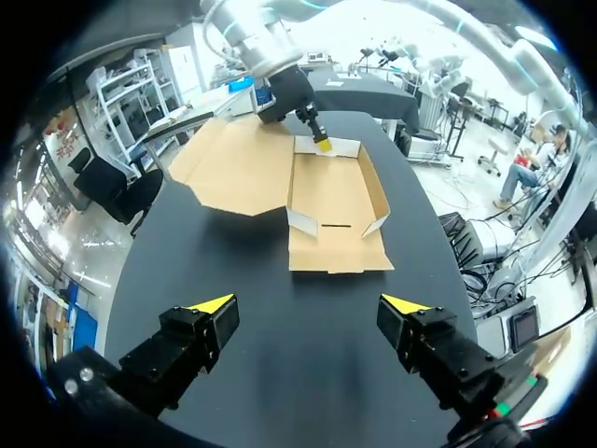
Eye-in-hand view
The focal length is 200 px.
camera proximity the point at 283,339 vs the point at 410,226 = point at 283,339
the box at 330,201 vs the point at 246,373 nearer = point at 246,373
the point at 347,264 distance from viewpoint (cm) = 24.3
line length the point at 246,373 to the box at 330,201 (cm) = 29.0
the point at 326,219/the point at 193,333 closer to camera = point at 193,333
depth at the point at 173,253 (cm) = 32.7
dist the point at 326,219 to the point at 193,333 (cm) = 24.9
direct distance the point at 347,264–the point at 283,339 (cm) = 13.0
